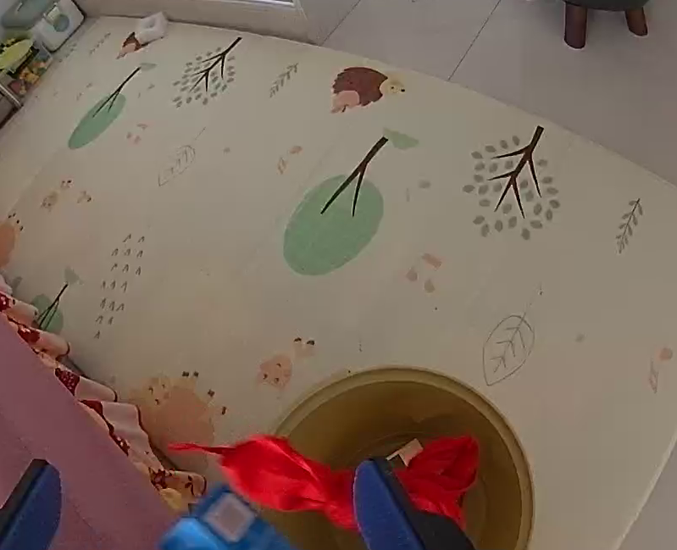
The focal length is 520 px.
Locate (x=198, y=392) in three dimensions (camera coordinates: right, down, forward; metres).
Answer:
(-0.229, 0.195, 0.823)

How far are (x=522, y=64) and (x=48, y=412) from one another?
1.059m

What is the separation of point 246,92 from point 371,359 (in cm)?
68.1

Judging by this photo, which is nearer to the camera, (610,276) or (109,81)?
(610,276)

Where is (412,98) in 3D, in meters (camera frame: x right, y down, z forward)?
(0.160, -0.350, 0.998)

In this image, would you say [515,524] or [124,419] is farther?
[124,419]

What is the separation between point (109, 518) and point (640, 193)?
921 millimetres

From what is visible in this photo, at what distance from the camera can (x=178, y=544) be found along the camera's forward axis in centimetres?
28.3

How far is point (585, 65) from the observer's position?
96.1 centimetres

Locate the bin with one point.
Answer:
(505,440)

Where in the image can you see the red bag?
[292,475]

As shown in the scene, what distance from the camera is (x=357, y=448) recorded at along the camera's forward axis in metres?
0.670

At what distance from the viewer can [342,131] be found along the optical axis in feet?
3.280

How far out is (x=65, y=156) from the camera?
1201mm

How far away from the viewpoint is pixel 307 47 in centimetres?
114.2

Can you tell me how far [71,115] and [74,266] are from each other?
54.0 cm

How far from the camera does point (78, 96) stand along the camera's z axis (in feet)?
4.322

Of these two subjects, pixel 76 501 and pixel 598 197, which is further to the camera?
pixel 598 197

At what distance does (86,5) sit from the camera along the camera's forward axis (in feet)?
4.907
